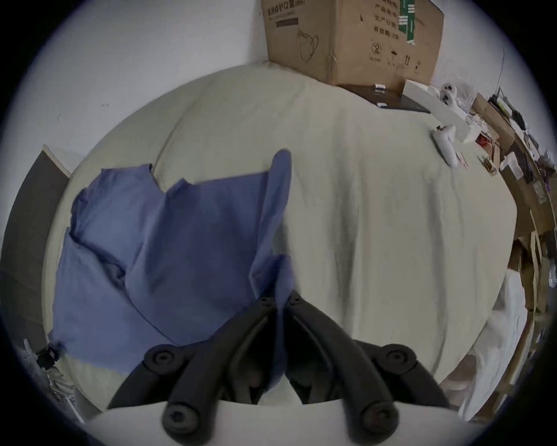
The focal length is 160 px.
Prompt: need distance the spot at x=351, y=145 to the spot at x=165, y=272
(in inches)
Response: It comes to 10.4 in.

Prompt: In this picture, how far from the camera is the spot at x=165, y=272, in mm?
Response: 131 mm from the camera.

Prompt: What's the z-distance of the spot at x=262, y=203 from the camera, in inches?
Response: Roughly 6.0 in.

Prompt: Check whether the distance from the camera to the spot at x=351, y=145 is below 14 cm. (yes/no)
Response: no

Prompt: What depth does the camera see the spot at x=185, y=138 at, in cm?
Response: Close to 23.8 cm.

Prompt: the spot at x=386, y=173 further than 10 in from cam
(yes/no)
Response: no

